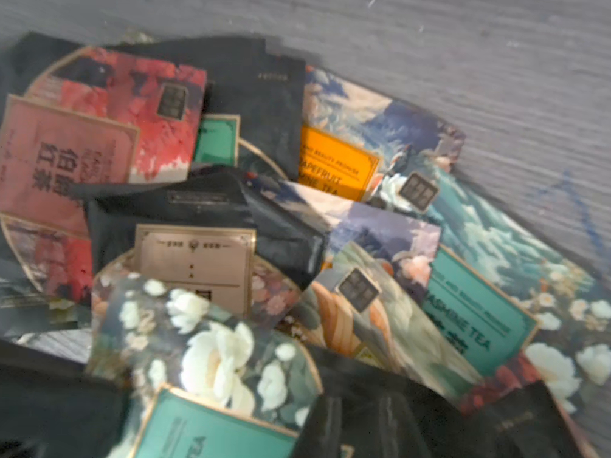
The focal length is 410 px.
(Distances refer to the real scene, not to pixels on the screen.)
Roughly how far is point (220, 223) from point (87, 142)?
0.164 ft

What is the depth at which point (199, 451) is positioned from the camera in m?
0.102

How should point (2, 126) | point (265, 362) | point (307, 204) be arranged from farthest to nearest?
point (2, 126)
point (307, 204)
point (265, 362)

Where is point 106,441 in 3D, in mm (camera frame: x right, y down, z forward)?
(-42, 43, 104)

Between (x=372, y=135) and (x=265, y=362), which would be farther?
(x=372, y=135)

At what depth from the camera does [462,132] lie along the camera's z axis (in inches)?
4.77

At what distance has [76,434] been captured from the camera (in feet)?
0.321

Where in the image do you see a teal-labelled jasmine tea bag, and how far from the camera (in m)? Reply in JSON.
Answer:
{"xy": [196, 450], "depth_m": 0.102}

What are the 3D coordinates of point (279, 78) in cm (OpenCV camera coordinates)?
(-0.8, -4.5, 12.9)

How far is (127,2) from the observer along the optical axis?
7.12 inches

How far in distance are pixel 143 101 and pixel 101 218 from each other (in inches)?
1.37

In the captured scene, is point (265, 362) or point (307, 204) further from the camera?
point (307, 204)

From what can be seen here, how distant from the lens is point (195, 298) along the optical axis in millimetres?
109

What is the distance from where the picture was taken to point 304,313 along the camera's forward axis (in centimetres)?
11.8

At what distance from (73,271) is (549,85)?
6.17 inches

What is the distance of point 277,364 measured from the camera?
0.102 metres

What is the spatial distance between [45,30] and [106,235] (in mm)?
124

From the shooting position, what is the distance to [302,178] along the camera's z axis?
131mm
